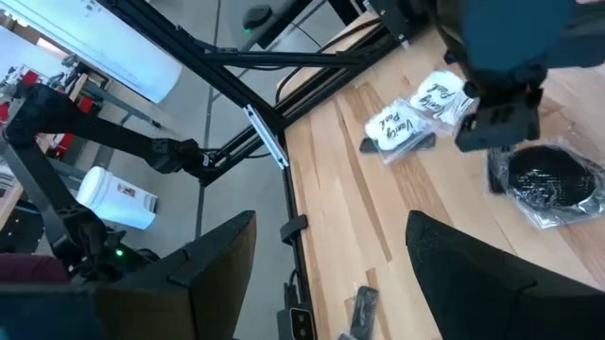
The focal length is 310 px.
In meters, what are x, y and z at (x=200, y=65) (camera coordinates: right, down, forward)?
(-0.184, -0.191, 0.555)

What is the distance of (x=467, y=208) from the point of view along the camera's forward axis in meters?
0.38

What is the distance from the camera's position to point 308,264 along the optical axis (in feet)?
1.61

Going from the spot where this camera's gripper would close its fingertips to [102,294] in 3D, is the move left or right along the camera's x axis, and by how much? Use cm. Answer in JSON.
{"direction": "left", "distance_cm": 3.5}

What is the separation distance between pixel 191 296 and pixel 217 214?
2.22m

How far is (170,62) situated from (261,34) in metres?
3.56

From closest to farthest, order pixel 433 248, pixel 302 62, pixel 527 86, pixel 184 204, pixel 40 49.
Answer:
pixel 433 248, pixel 527 86, pixel 302 62, pixel 184 204, pixel 40 49

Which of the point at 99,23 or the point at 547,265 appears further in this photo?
the point at 99,23

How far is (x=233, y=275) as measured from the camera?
8.2 cm

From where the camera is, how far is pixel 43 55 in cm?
443.0

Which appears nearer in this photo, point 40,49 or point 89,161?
point 89,161

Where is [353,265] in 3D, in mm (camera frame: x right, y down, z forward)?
(73, 137, 442)

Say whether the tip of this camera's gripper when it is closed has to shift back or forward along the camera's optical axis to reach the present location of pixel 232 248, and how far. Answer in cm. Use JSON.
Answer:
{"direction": "back", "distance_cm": 2.9}

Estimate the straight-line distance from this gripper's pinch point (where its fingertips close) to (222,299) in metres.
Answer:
0.05

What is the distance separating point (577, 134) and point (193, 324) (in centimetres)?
43.6

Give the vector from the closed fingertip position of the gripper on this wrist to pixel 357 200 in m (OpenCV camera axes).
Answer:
(0.078, 0.029, 0.378)

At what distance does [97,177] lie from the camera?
247.5cm

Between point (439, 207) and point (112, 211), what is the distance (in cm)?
276.5

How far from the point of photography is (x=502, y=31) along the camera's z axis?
0.657ft

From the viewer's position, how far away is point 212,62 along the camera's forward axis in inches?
22.04

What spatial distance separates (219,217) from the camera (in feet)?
7.06

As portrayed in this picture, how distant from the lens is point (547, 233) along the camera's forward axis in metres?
0.32

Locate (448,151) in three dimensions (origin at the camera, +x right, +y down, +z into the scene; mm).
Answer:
(204, -27, 427)

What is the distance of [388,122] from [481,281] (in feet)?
1.43

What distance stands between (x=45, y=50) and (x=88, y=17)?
177.0 centimetres

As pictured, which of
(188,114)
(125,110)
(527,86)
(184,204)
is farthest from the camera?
(125,110)

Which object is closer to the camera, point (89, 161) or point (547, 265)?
point (547, 265)
